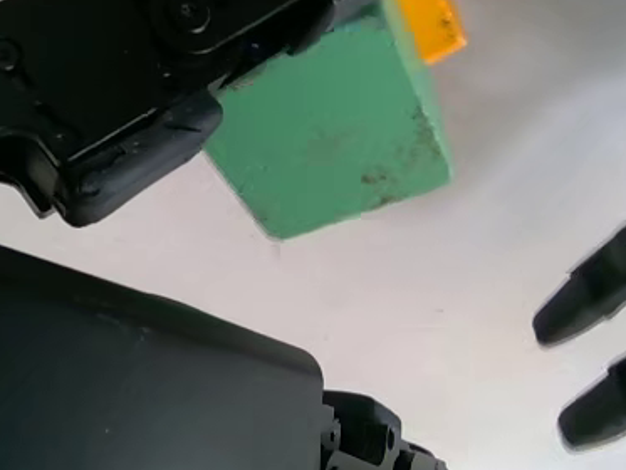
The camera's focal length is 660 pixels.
<question>In terms of distance to the camera, which is greater: point 469,76 or point 363,272?</question>
<answer>Point 363,272</answer>
<question>Depth of point 457,318 from the viewer, in centimetres? Roughly is fine. Spell it out.</question>
<answer>Forty centimetres</answer>
<question>How far off is point 433,217 from whoever took this picture, in centimetres? Roughly is fine. Spell it out.</question>
<answer>Thirty-four centimetres</answer>
<question>Give me the depth of point 547,445. Give it in centimetres. Roughly is fine. Spell it out.</question>
<answer>Forty-nine centimetres</answer>
